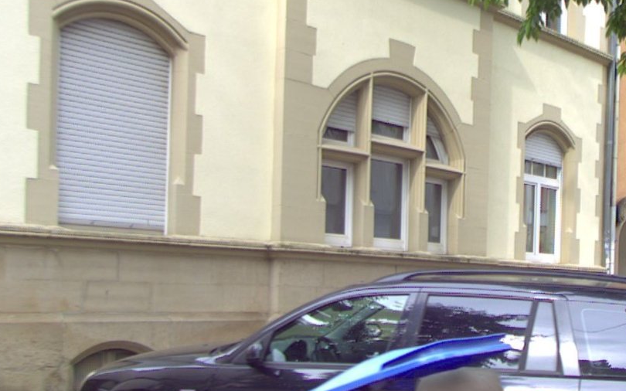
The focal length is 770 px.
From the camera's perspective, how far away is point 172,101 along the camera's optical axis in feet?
28.4

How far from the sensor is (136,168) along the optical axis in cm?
845

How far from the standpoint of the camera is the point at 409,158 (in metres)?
10.6

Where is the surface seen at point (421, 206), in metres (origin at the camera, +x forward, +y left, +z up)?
(12.30, -1.76, -0.17)

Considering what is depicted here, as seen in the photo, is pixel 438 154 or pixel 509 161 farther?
pixel 509 161

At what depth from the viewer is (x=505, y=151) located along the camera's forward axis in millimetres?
11793

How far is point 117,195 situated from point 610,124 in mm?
9004

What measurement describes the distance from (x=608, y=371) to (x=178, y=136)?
588cm

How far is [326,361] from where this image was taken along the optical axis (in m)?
4.50

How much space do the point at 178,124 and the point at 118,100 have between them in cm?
63

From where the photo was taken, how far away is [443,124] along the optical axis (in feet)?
35.5

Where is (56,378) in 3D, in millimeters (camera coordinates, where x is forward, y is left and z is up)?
(7496, 2427, -1683)

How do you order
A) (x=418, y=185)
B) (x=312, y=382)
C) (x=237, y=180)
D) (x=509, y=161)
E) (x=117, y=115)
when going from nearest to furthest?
(x=312, y=382) < (x=117, y=115) < (x=237, y=180) < (x=418, y=185) < (x=509, y=161)

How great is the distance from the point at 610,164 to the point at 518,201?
259 cm

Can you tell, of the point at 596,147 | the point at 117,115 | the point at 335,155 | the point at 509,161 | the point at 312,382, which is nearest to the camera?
the point at 312,382

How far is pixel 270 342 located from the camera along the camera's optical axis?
14.9 ft

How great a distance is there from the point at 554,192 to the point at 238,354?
977 centimetres

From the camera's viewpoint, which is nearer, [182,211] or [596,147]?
[182,211]

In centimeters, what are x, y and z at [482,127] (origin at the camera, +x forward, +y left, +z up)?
(1117, -248, 96)

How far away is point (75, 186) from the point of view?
26.5 feet

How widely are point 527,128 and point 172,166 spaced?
6118mm

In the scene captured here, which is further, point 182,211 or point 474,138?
point 474,138

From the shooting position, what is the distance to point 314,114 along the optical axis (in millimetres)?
9382
